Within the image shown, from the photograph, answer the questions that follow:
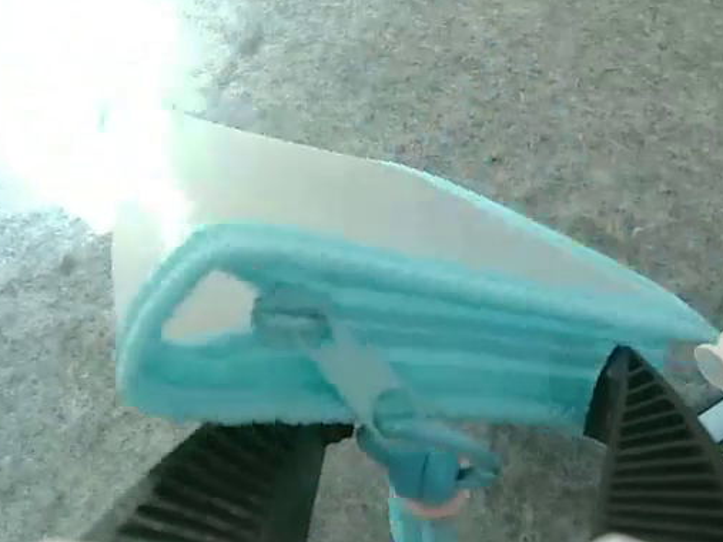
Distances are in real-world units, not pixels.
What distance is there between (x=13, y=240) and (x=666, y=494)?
12.33 inches

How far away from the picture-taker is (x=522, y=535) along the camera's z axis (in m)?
0.215

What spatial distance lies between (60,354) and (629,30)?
1.060 feet

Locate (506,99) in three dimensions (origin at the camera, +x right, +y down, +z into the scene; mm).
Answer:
(75, -88, 323)

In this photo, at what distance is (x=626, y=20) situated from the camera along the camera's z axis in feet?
1.126

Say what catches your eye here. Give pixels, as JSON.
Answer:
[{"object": "teal pouch", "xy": [404, 318]}]

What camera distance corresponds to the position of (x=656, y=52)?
327 mm

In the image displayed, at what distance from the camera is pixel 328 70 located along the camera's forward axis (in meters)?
0.352

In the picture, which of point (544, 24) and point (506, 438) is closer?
point (506, 438)

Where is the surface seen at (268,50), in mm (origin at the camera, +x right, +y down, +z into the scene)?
(-53, -125, 366)

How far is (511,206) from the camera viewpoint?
285 mm

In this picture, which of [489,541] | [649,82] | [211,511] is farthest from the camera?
[649,82]

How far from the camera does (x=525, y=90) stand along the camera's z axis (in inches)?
12.79

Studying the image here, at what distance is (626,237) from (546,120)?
0.078 meters

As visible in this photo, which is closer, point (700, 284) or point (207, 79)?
point (700, 284)

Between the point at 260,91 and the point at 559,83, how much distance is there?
0.522ft

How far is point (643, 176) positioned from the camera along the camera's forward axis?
0.283 m

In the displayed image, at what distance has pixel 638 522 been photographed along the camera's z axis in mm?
80
